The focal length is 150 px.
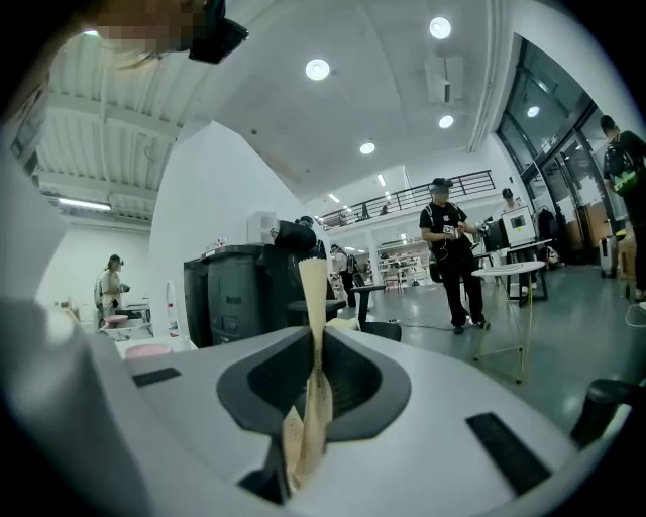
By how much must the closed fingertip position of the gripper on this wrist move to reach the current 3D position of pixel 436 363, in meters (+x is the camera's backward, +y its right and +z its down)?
(0.056, 0.058, -0.004)

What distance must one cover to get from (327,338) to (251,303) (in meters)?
0.86

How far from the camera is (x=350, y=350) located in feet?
0.24

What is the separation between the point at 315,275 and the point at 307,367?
0.07m

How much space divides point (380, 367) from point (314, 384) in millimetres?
72

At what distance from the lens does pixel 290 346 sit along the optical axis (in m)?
0.08

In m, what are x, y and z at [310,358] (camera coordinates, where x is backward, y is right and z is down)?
(-0.096, -0.009, 0.074)

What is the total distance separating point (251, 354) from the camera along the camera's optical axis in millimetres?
63

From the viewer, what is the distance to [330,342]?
93 millimetres

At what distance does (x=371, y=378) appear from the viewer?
0.06 meters

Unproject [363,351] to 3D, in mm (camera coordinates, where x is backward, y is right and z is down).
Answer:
(-68, 20, 49)

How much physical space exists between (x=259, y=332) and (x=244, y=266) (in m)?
0.40

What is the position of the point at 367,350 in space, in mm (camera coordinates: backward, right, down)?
(-68, 22, 48)

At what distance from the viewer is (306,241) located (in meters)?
1.09

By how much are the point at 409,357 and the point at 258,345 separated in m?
0.08

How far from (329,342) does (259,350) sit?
0.05 meters

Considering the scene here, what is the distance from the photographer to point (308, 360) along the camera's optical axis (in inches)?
3.69

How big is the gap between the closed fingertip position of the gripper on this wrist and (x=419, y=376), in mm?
76

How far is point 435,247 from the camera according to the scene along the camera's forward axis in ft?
4.53

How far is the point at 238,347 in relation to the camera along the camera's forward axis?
0.218 ft
